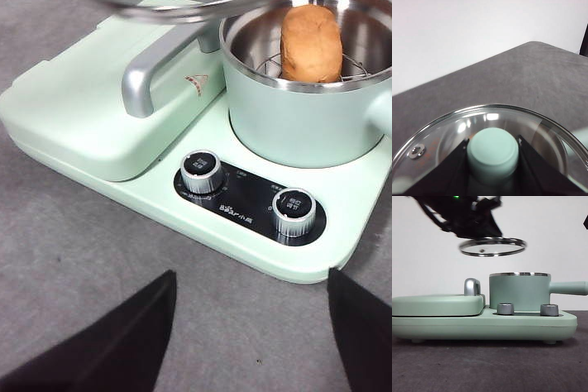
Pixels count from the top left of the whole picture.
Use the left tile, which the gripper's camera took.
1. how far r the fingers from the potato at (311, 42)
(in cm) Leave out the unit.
24.1
